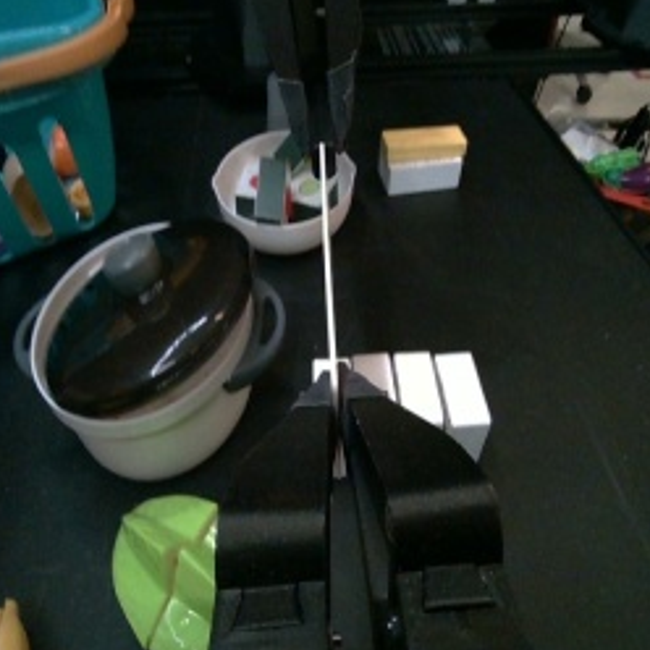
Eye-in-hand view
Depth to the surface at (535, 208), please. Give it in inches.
15.6 inches
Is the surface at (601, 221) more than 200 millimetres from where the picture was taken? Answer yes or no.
Yes
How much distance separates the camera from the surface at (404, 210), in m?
0.395 metres
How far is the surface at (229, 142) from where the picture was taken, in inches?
18.2 inches
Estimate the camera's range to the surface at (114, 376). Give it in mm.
191 millimetres
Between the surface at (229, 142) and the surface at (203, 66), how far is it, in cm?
13.0 centimetres
